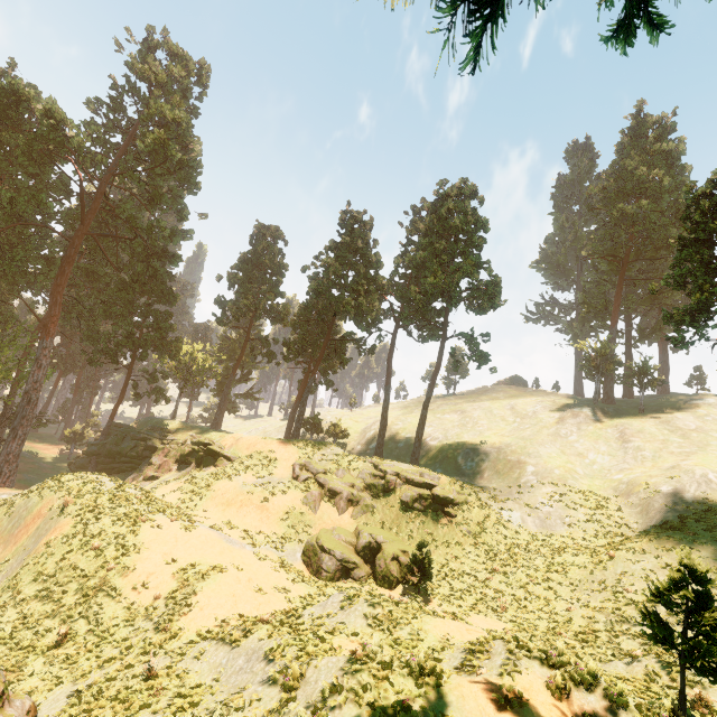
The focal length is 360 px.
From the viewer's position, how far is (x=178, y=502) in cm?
2912

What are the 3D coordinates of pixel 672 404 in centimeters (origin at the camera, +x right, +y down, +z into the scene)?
(4227, 625, 4822)

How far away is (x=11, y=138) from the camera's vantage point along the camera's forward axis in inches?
1439

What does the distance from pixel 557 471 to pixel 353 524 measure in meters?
21.0

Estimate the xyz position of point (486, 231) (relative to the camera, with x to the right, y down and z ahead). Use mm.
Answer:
(14939, -14808, 41750)

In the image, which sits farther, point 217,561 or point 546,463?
point 546,463

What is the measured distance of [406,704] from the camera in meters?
8.23

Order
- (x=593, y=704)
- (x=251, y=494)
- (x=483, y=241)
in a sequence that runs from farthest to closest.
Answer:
(x=483, y=241)
(x=251, y=494)
(x=593, y=704)

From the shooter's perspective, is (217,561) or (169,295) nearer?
(217,561)

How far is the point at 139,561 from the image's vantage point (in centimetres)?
1938

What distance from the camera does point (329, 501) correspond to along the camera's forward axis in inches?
1212

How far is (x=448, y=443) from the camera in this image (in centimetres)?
4606

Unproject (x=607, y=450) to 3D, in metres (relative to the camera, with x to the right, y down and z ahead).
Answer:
(26.49, 9.82, 38.09)

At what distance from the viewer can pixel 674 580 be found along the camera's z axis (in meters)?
9.19

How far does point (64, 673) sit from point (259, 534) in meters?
13.6

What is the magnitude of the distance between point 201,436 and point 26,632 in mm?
25639

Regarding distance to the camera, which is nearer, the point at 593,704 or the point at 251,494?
the point at 593,704

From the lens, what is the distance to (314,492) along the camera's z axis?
30.7 m

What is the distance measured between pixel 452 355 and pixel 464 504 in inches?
762

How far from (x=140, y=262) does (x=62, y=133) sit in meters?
13.3

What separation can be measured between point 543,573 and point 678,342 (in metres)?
19.0

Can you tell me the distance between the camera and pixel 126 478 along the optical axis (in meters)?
39.9

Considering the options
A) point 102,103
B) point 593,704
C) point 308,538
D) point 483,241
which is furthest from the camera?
point 102,103
